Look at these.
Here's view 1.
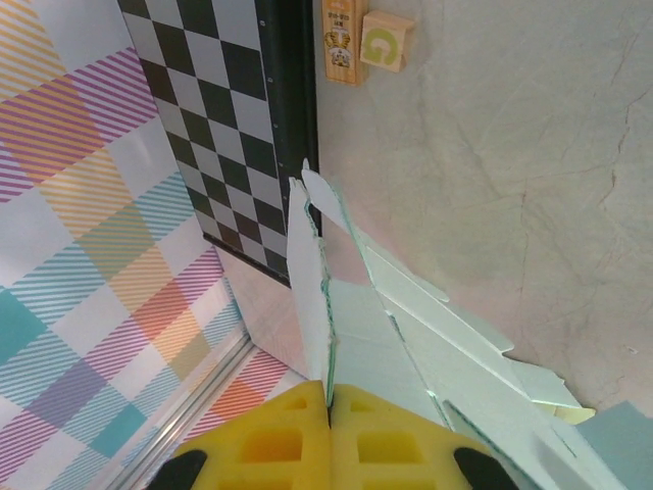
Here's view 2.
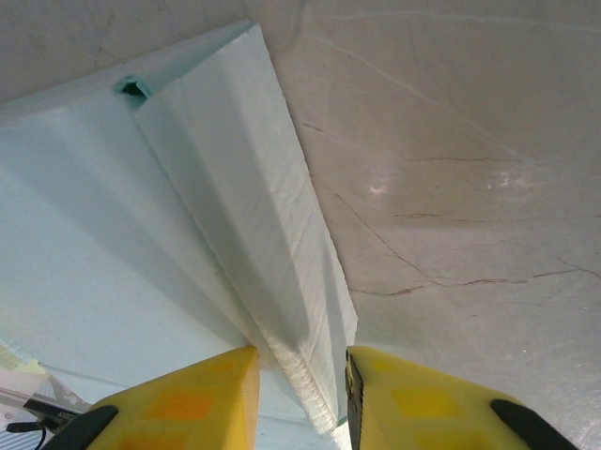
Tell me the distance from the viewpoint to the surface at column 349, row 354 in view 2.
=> 8.6cm
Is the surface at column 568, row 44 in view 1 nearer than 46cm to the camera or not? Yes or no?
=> yes
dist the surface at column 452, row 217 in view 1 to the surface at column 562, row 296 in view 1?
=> 10.8cm
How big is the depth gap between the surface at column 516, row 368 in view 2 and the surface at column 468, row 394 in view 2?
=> 6.0cm
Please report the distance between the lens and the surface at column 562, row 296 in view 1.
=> 32.2cm
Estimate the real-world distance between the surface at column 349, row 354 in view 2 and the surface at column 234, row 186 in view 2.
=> 4.7cm
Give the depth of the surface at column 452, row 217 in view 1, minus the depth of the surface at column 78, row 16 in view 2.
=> 24.5cm
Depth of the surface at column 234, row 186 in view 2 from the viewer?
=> 7.3cm
